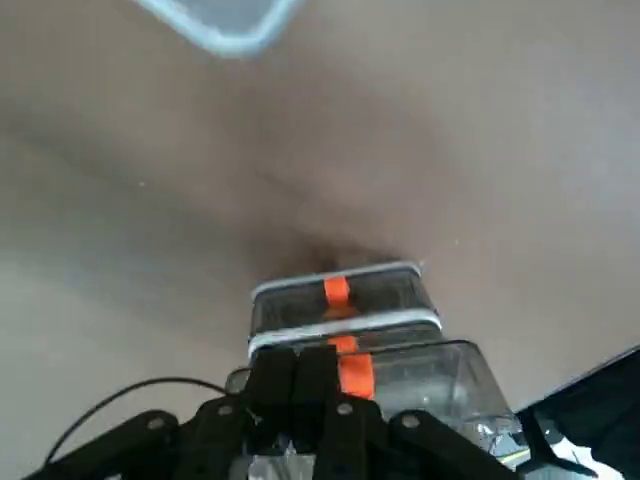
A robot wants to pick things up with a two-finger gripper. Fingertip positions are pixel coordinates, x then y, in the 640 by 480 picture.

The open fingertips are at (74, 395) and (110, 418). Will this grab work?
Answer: Yes

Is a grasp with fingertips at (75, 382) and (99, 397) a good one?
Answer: No

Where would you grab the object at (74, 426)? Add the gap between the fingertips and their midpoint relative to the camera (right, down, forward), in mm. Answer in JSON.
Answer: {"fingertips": [[106, 382], [129, 398]], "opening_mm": 30, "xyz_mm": [-195, 139, 365]}

